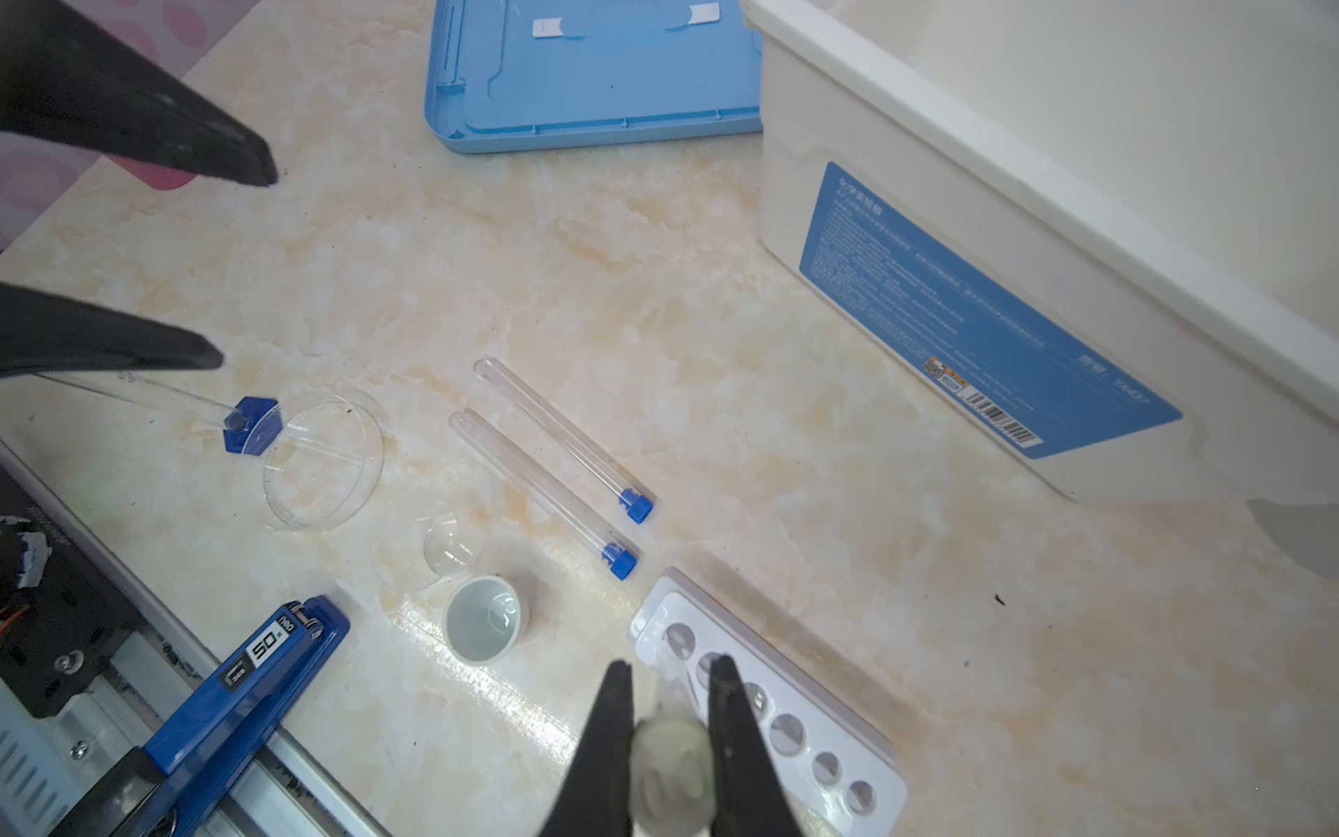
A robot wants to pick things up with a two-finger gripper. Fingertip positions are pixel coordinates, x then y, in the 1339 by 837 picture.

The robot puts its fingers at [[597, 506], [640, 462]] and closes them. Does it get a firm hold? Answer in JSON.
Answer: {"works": false, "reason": "slips"}

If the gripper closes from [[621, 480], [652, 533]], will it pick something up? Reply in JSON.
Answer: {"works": true}

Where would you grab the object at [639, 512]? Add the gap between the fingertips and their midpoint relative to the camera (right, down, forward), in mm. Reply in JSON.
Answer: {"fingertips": [[617, 527], [656, 483]], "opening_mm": 36, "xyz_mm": [-19, 53, 307]}

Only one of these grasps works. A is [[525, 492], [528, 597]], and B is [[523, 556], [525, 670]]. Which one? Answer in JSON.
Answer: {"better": "B", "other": "finger_hits_object"}

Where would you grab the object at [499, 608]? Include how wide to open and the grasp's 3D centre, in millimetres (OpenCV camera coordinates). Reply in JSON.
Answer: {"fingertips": [[494, 557], [509, 674]], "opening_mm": 65, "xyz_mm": [-101, 112, 289]}

